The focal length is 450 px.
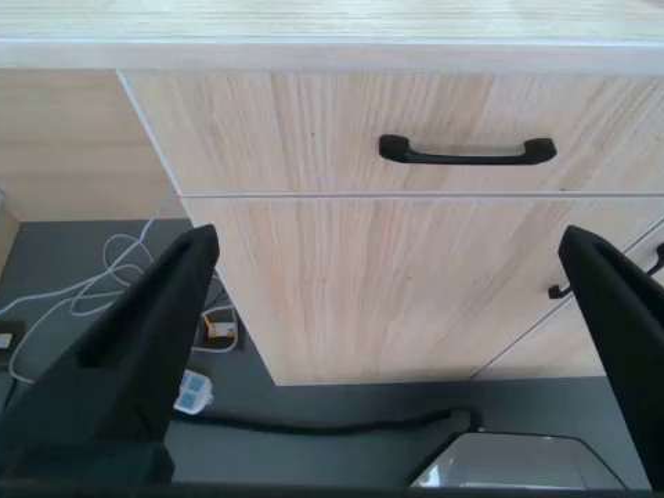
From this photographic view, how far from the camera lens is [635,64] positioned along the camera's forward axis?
0.975ft

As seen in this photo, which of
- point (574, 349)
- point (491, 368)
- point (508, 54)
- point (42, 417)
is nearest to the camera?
point (42, 417)

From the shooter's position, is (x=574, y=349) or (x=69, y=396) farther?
(x=574, y=349)

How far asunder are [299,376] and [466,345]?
385mm

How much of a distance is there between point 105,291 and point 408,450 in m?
0.866

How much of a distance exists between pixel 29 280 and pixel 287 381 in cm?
74.1

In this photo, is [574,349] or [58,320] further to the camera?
[58,320]

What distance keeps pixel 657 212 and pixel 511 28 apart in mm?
305

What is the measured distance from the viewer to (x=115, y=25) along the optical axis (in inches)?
11.07

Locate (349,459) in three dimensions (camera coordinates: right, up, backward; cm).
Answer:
(4.1, -49.6, -106.5)

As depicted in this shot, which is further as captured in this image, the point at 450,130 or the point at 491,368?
the point at 491,368

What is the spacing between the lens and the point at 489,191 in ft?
1.383

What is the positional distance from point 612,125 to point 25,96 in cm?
103.9

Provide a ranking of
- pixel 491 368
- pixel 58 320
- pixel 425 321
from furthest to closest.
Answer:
1. pixel 58 320
2. pixel 491 368
3. pixel 425 321

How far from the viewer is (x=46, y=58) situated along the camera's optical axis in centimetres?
29.2

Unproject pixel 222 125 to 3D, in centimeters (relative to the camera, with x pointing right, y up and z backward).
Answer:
(-8.0, 9.0, -34.1)

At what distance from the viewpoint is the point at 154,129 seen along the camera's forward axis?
0.344 metres

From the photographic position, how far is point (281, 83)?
0.308m

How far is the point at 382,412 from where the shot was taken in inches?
43.76

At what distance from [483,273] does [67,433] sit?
0.561m

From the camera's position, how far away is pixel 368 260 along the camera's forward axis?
53.9 cm

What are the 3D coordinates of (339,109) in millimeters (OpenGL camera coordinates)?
(6, 99, -330)

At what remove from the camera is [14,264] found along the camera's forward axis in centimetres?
125.1
